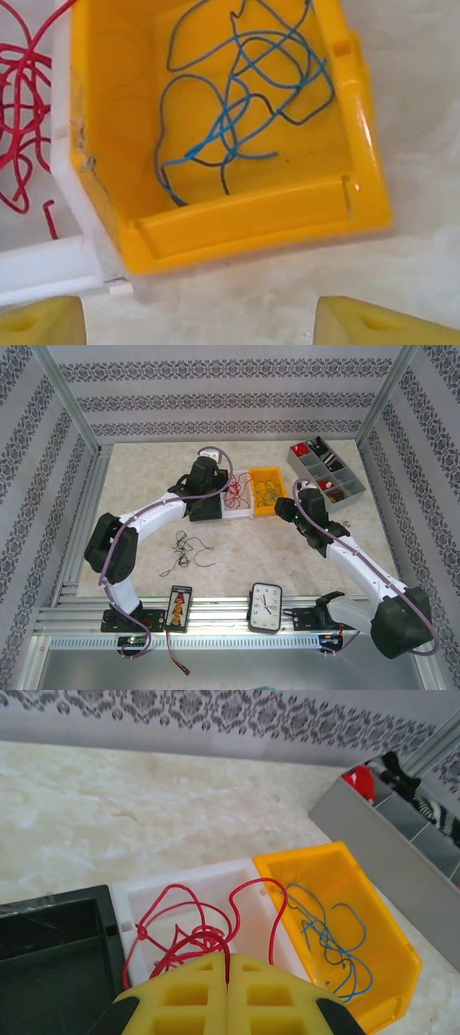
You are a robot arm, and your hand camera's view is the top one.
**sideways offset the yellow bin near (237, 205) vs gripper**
Right 1.7 centimetres.

